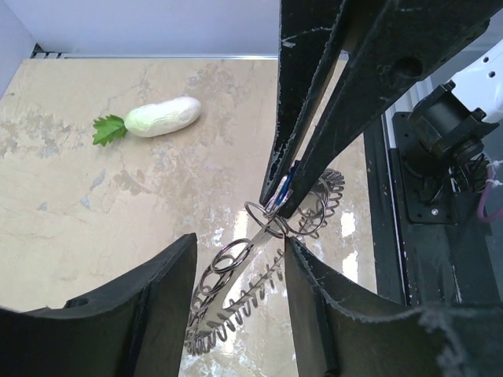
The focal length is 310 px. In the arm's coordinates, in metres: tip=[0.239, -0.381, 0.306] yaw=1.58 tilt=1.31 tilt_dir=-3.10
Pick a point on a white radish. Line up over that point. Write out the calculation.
White radish: pixel (149, 121)
Where the gripper would land: (268, 308)
Error right in the image ≈ -0.187 m
Error up in the image ≈ 0.283 m
Image right, in the arm's axes = (cos(yaw), sin(yaw)) = (cos(1.58), sin(1.58)) = (-0.009, 1.000)
Image up, in the arm's axes = (-sin(yaw), cos(yaw)) = (-1.000, -0.009)
Move = error right · image right + error up · image up = -0.187 · (-0.009, 1.000) + 0.283 · (-1.000, -0.009) = (-0.281, -0.190) m
Target = tip + move = (0.239, -0.381) + (-0.281, -0.190) = (-0.042, -0.571) m
Length of the move = √((-0.281)² + (-0.190)²) = 0.339 m
Already lined up (within 0.02 m)? 0.339 ≥ 0.02, so no
